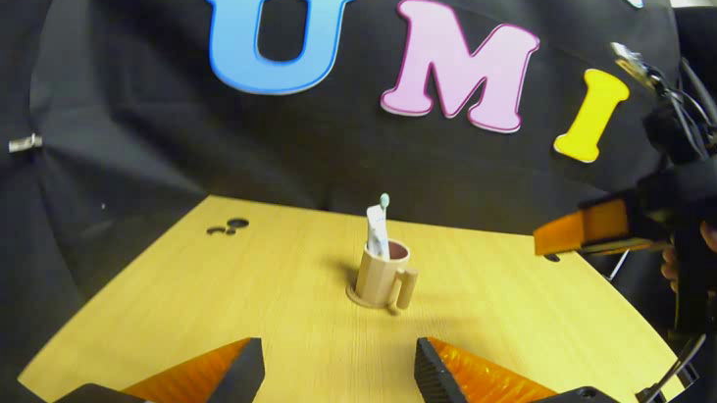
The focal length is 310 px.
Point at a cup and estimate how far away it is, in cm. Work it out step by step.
Pixel: (381, 274)
Endpoints: (359, 266), (414, 285)
Size in the image = √((414 − 359)² + (285 − 266)²) = 58 px
Actual size ≈ 9.2 cm
Distance from the camera = focal length × actual size ÷ size in the image = 310 × 9.2 ÷ 58 = 49.2 cm
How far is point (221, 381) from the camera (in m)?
0.10
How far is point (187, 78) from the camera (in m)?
0.60
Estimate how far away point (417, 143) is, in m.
0.71
